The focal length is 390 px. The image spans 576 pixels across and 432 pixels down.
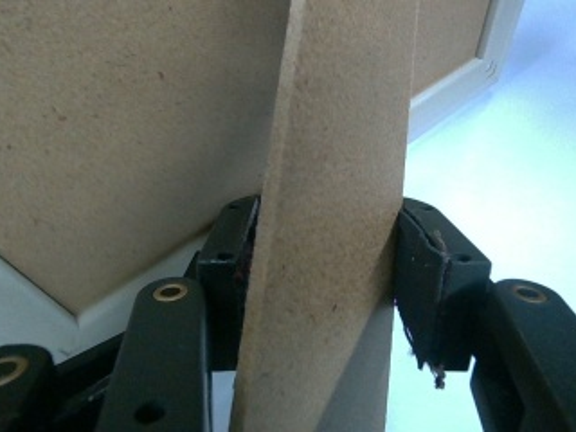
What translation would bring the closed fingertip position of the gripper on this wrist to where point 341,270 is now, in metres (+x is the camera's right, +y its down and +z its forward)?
(0.000, 0.004, -0.036)

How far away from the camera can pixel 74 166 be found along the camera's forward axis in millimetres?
89

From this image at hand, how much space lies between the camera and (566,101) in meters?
0.220

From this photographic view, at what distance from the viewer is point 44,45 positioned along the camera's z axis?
2.88 inches

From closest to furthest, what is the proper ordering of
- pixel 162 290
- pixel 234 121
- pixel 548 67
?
pixel 162 290
pixel 234 121
pixel 548 67

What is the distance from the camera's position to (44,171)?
86 millimetres

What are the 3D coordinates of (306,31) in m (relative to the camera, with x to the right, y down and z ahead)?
(0.003, -0.032, 0.066)

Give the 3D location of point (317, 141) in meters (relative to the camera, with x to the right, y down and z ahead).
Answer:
(0.005, -0.013, 0.070)

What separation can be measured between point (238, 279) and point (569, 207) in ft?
0.620

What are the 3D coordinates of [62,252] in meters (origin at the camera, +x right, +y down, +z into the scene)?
(-0.057, 0.009, 0.098)

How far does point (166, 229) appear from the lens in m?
0.120

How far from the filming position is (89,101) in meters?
0.083

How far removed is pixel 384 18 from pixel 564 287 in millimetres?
156

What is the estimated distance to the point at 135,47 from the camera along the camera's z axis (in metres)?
0.083

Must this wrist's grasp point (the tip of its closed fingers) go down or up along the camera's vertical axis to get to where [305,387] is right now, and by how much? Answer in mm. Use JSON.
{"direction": "down", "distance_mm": 24}

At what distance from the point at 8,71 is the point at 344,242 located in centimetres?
7.1

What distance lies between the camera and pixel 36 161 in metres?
0.084

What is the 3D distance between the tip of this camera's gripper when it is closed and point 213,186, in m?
0.039

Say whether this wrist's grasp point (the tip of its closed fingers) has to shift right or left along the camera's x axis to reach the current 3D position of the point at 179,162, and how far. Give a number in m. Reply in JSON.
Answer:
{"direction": "left", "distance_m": 0.044}

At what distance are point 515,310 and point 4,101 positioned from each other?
0.101 m

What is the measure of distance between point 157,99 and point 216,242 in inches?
1.51

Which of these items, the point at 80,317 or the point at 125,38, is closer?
the point at 125,38

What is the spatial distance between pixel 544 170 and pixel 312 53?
183 mm

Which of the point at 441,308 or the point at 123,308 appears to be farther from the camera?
the point at 123,308

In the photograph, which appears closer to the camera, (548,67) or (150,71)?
(150,71)

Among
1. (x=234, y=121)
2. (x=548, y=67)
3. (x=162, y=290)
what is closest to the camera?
(x=162, y=290)

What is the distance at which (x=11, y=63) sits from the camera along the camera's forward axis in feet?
0.236
